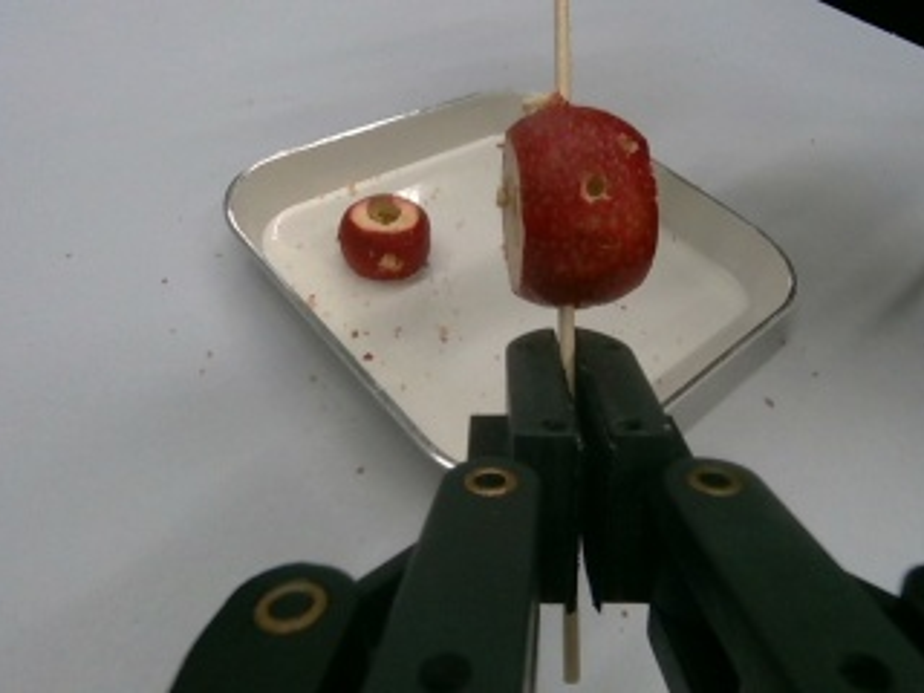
<question>To get to the white tray at 423,330, does the red cored fruit slice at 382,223 need to travel up or down in the frame?</question>
<answer>down</answer>
<question>Is the red cored fruit slice thinner than 15 millimeters in width? Yes or no?</question>
<answer>No.</answer>
